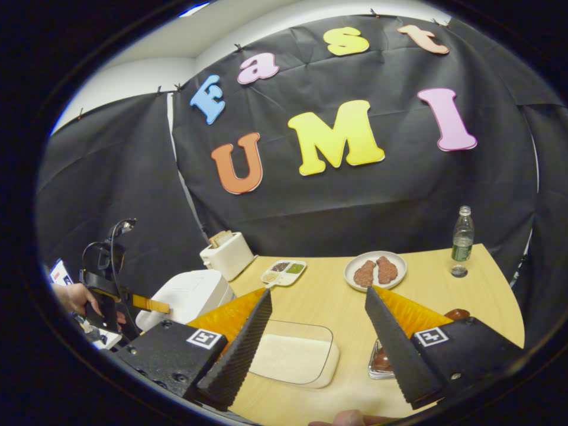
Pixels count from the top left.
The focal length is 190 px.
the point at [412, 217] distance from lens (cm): 60
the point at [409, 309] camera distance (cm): 8
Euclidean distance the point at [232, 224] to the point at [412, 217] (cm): 86
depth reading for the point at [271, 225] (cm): 90
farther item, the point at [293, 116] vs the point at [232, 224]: point at [232, 224]
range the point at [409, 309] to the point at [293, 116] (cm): 84
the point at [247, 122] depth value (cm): 82
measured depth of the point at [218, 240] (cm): 76
